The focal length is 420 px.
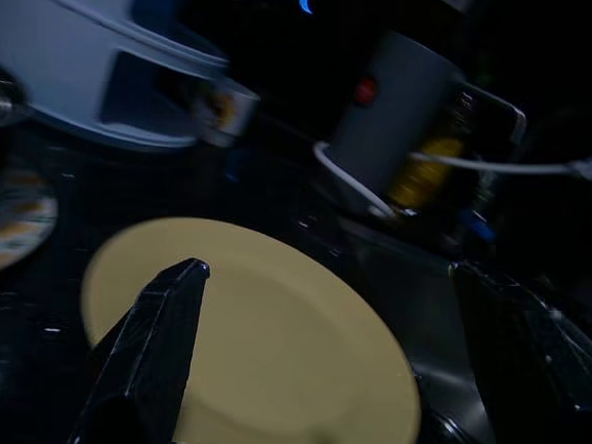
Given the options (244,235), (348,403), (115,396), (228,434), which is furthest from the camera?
(244,235)

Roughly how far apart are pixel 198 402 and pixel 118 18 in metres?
0.330

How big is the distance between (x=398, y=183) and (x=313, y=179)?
0.160m

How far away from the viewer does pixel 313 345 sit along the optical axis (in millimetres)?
303

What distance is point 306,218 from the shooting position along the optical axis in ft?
1.706

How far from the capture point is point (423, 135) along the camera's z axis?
0.610 m

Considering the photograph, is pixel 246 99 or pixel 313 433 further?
pixel 246 99

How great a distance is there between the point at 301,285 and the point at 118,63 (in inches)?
10.47

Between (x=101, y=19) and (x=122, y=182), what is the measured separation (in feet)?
0.456

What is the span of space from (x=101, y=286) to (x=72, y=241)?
2.59 inches

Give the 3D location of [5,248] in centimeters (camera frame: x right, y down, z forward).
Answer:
(-16.4, 1.5, 23.7)

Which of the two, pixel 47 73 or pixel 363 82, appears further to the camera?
pixel 363 82

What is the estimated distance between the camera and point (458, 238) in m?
0.736

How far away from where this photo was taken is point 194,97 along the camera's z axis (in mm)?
567

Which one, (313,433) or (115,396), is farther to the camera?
(313,433)

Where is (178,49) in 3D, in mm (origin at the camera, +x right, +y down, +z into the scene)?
(-114, -168, 408)

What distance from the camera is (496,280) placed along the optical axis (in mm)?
91

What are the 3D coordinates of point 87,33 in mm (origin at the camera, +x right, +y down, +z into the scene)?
(-183, -165, 369)

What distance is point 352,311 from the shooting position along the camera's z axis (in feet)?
1.144

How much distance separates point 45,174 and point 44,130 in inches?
3.30

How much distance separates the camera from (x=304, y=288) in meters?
0.353

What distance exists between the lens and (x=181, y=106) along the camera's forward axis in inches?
22.97

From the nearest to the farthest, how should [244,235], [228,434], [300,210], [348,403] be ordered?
1. [228,434]
2. [348,403]
3. [244,235]
4. [300,210]
